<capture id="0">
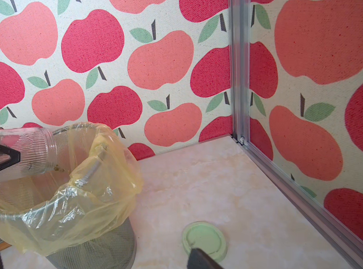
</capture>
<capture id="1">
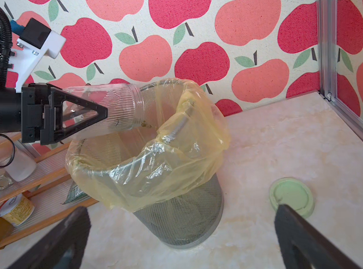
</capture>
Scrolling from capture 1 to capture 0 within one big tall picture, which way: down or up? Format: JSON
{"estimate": "up"}
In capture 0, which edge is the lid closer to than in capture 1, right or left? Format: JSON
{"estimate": "left"}
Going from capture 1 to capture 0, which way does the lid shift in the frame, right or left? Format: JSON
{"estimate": "left"}
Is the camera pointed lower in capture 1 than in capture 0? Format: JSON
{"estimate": "yes"}
